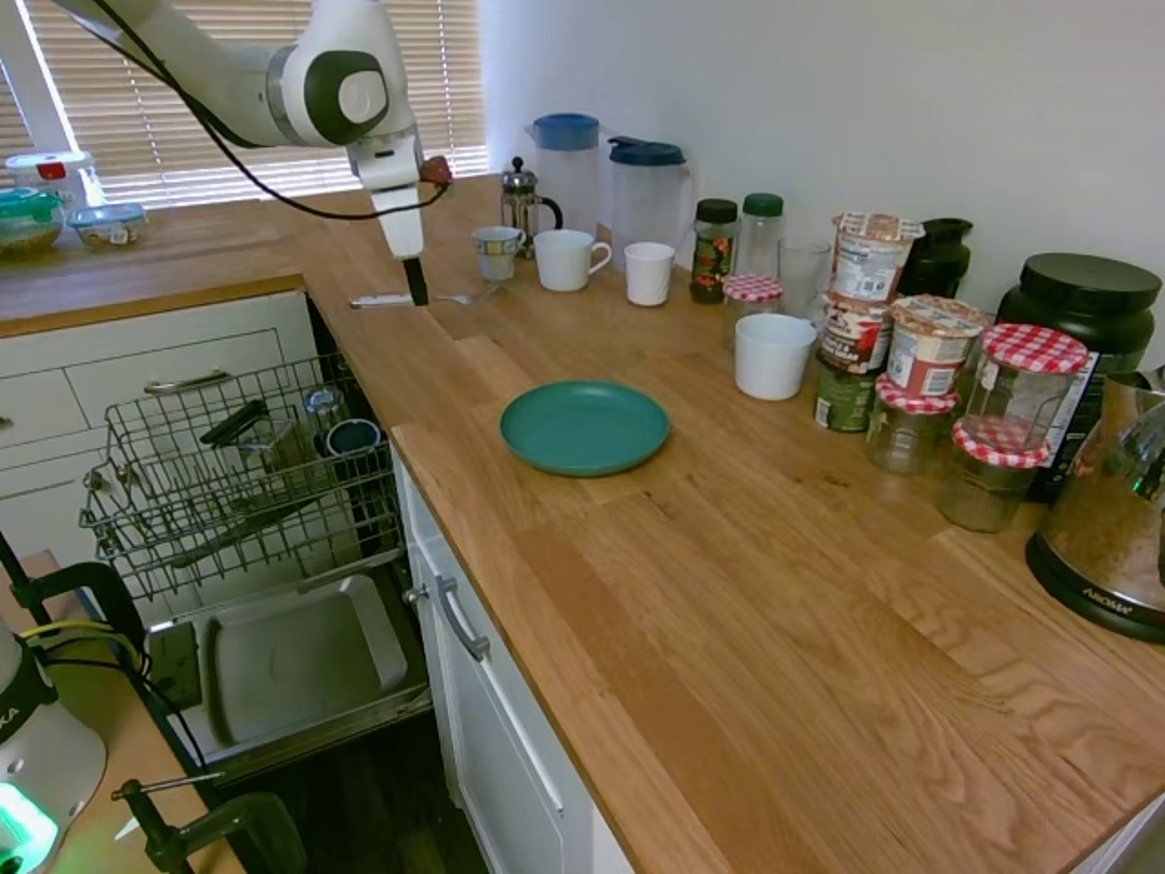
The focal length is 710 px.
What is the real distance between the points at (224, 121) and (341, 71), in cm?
14.3
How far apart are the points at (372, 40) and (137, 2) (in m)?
0.259
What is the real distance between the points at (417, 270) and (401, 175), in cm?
15.6
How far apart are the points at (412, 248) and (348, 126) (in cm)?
14.5
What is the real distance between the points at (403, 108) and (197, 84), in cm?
20.4
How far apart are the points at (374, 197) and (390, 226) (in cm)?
3.4
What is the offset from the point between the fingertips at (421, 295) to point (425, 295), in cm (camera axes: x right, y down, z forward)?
0.7, 0.2, -1.0
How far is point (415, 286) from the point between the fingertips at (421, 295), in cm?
2.4
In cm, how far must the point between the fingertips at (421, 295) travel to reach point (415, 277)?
3.7
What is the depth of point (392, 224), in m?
0.787
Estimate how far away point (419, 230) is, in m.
0.798
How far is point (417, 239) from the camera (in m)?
0.802
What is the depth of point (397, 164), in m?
0.771
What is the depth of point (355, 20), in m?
0.712
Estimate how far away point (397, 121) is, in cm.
78.5
